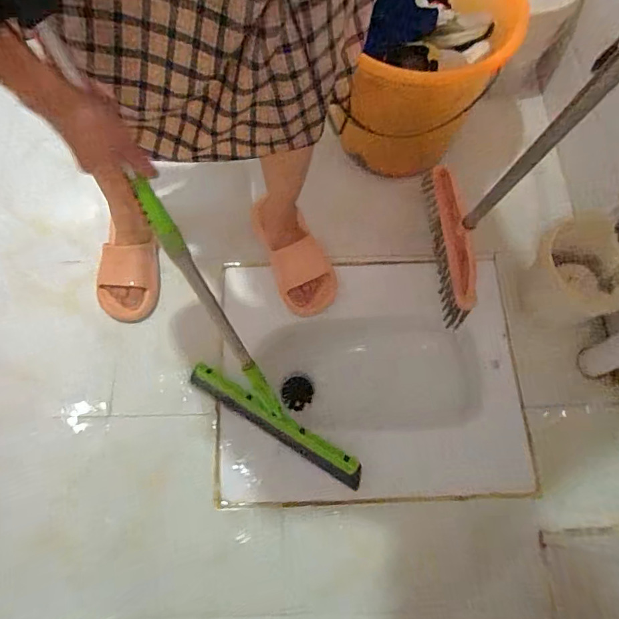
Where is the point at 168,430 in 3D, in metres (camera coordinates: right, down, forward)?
(-0.244, 0.208, 0.797)

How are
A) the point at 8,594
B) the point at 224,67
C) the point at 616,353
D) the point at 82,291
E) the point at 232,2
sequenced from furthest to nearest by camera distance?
the point at 82,291
the point at 616,353
the point at 8,594
the point at 224,67
the point at 232,2

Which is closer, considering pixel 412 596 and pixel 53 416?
pixel 412 596

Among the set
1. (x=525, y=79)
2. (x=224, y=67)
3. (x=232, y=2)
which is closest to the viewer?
(x=232, y=2)

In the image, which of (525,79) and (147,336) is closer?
(147,336)

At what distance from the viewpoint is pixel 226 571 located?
0.707m

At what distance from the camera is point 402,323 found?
0.892 metres

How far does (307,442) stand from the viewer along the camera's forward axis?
724mm

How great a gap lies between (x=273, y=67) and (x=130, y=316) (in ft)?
1.672

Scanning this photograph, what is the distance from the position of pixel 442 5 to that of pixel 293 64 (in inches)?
16.72

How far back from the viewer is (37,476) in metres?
0.774

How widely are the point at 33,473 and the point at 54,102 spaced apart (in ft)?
2.094

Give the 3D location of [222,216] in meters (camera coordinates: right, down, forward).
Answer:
(-0.165, -0.178, 0.880)

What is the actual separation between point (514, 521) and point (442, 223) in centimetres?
50.6

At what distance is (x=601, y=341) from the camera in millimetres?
805

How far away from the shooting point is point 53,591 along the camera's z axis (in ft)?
2.316

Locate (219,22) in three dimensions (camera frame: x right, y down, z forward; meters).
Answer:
(-0.095, -0.302, 0.486)

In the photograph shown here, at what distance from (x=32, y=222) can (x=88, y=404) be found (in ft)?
1.363

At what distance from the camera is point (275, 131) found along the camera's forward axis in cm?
61.6

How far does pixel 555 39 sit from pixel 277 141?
2.426 ft

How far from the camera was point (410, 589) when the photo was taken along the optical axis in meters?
0.746

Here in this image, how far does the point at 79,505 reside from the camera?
76.6 cm

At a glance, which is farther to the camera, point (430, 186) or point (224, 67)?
point (430, 186)
